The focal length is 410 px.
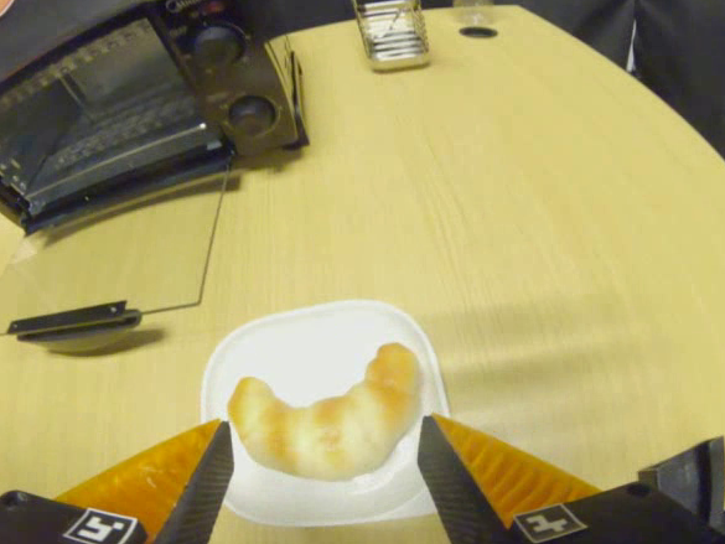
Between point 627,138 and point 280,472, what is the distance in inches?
15.84

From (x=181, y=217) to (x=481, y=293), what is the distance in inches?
10.14

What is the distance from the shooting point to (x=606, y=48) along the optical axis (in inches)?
27.15

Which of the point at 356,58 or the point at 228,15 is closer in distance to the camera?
the point at 228,15

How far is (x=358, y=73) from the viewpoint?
1.371ft

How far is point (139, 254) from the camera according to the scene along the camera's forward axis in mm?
307

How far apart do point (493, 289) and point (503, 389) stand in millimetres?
69

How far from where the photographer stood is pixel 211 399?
216 millimetres

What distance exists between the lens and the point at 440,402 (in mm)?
195

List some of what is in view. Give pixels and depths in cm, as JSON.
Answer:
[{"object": "white square plate", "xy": [315, 353], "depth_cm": 22.5}, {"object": "metal cutlery holder", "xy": [394, 22], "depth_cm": 37.7}, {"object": "golden croissant", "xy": [327, 421], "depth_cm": 17.7}, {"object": "black electric oven", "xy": [118, 109], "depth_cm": 39.3}]

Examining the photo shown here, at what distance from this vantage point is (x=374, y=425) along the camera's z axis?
17.5 centimetres

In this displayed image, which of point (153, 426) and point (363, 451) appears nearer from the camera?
point (363, 451)

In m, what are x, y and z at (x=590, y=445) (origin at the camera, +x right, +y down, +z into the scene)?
(0.124, 0.102, 0.166)

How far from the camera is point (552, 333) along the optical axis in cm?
20.8

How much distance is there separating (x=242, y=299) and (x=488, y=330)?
160 mm

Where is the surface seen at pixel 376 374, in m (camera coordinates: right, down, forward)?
(0.008, 0.059, 0.195)

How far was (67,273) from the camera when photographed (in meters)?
0.314

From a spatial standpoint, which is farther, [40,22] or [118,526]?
[40,22]
